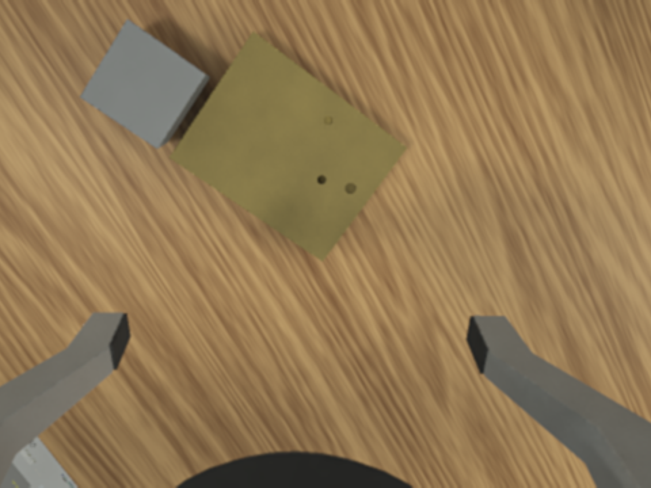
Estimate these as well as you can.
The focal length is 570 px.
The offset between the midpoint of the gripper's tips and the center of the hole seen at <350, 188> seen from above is 5 cm.
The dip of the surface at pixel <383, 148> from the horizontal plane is 0 deg.
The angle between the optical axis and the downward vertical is 17 deg.
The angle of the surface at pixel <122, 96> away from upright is 90 deg.
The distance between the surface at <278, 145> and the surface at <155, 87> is 8 cm.
